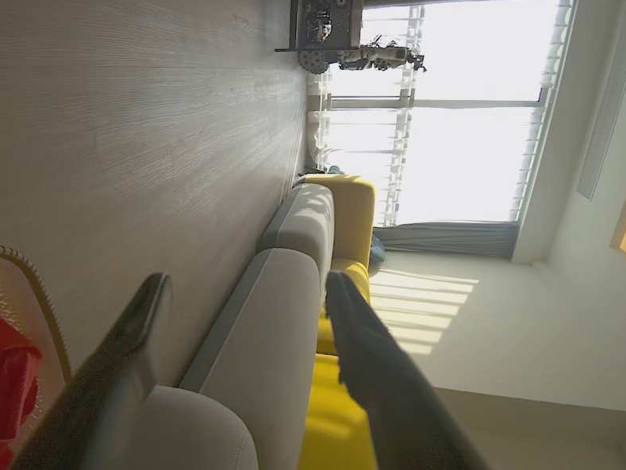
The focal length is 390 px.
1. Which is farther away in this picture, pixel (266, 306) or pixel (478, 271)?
Pixel (478, 271)
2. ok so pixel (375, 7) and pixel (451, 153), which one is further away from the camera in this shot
Pixel (451, 153)
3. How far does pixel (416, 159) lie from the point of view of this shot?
4.20 m
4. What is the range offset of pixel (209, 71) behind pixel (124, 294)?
0.44 m
